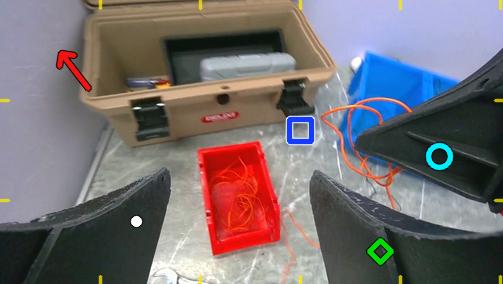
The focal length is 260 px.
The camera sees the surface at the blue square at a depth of 0.620 m.
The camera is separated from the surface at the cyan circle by 0.161 m.
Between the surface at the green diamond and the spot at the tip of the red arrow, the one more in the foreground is the surface at the green diamond.
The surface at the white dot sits 0.103 m from the camera.
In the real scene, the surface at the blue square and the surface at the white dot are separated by 0.547 m, point to point.
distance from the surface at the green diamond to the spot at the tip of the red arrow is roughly 0.548 m
